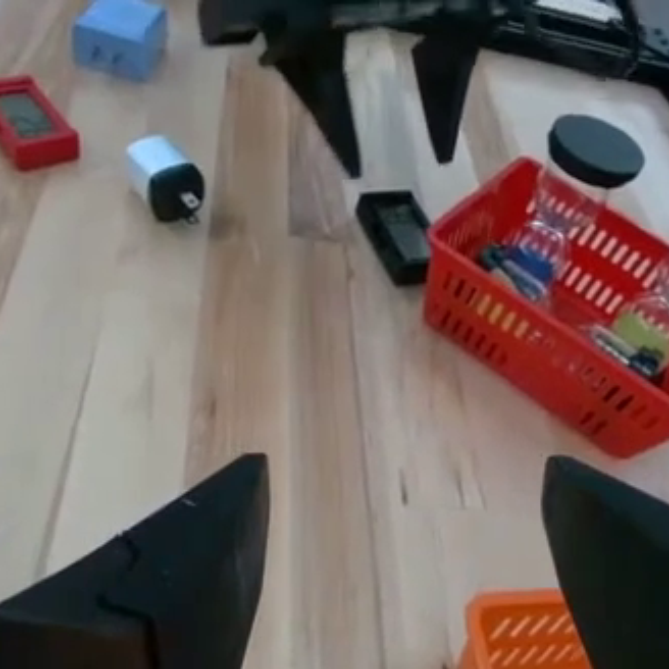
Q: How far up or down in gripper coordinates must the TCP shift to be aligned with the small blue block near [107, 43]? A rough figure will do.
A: Go 10 centimeters up.
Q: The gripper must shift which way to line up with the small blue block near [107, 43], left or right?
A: Left for the small blue block near [107, 43].
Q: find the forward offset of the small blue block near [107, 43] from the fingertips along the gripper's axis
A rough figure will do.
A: It's 36 centimeters.
